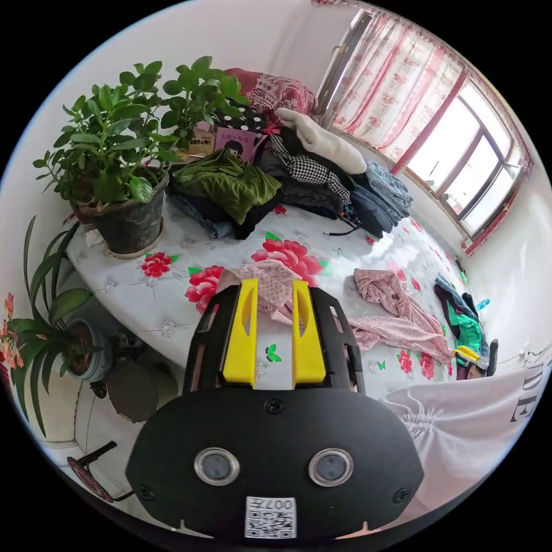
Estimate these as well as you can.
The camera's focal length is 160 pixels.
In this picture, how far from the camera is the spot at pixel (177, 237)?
About 14.5in from the camera.
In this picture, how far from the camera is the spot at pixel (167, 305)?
About 10.7in from the camera.
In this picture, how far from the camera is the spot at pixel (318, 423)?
About 1.6in from the camera.
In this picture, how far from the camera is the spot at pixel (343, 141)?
About 15.8in from the camera.
